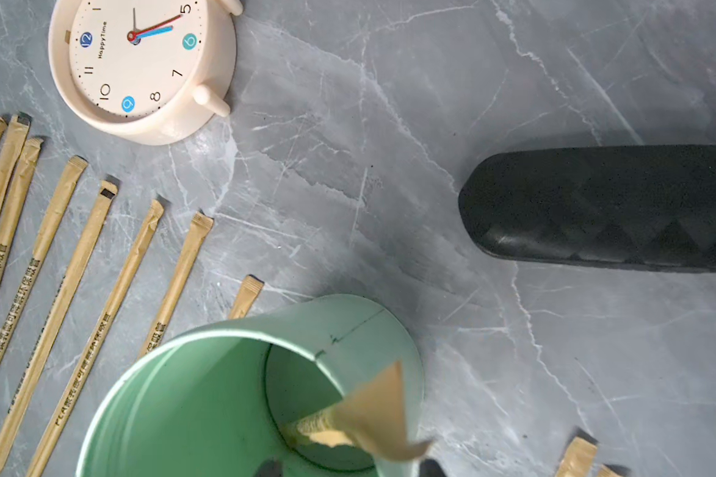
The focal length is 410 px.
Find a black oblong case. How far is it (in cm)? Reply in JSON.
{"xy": [645, 207], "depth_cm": 20.3}
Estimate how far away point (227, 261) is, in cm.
28.9
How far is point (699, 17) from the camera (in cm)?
23.4
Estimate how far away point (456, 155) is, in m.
0.259
